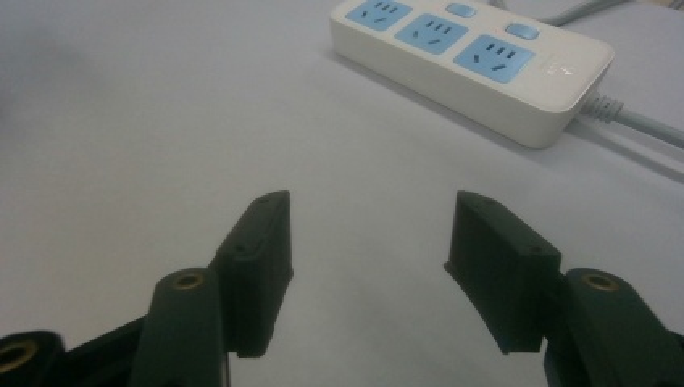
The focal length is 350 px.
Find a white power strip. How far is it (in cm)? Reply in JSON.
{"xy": [512, 70], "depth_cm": 19.0}
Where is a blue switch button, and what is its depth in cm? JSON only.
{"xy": [518, 29], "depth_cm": 21.0}
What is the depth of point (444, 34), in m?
0.213
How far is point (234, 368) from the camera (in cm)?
14.6
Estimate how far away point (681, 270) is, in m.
0.152
